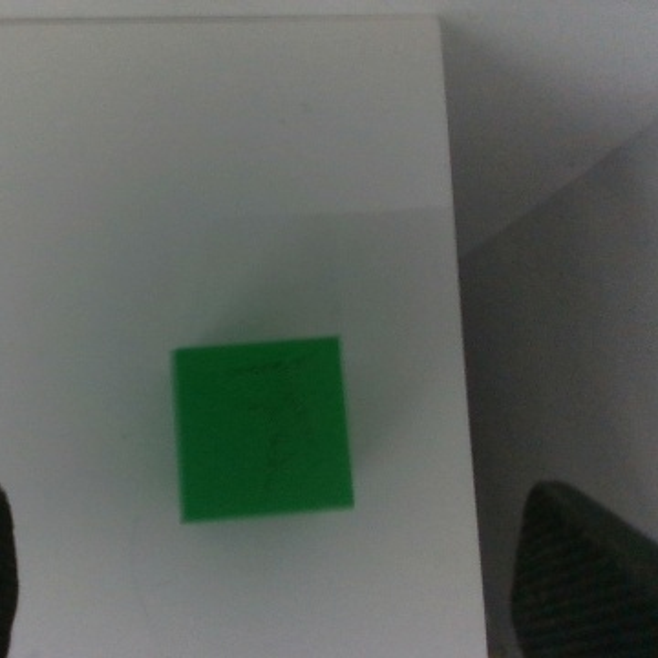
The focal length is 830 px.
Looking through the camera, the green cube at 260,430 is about 0.23 metres away.
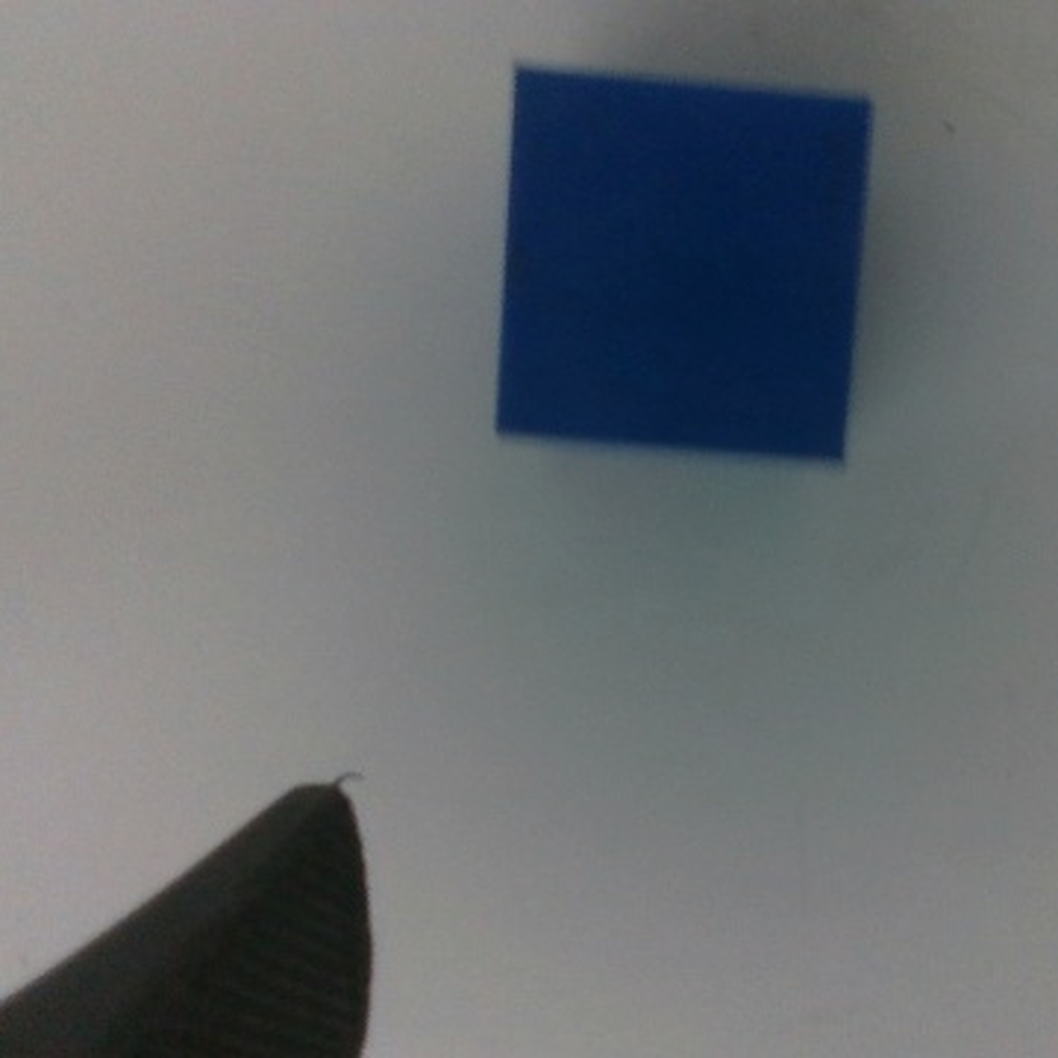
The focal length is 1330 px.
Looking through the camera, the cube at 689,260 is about 0.18 metres away.
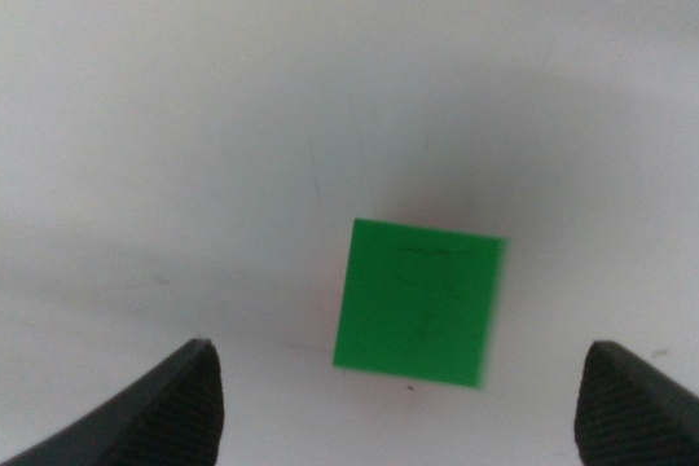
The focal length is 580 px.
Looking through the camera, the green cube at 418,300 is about 0.19 metres away.
